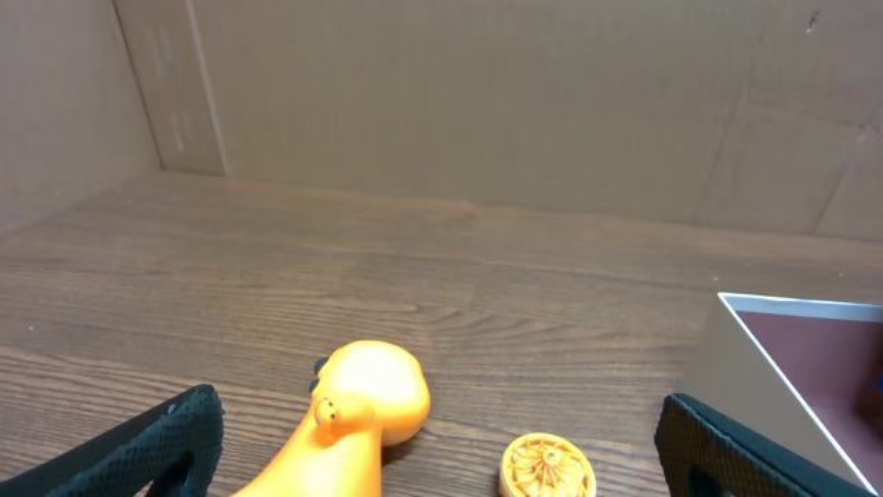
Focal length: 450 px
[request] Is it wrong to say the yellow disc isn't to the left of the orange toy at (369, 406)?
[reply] no
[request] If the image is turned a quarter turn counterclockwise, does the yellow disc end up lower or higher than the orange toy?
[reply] higher
